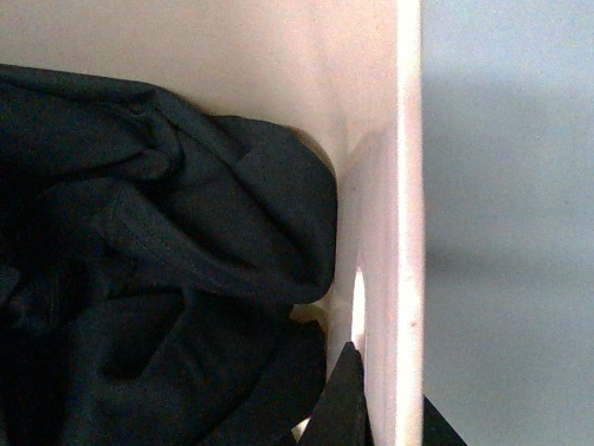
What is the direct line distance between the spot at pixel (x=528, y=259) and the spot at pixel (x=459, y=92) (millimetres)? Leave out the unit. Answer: 138
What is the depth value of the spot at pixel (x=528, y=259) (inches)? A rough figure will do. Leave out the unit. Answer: 14
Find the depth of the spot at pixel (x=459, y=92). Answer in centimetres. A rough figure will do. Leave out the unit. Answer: 37
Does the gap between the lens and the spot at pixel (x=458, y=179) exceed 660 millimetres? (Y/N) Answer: N
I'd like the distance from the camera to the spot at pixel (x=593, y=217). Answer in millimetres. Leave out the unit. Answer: 347
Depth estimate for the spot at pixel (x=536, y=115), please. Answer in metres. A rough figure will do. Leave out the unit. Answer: 0.36
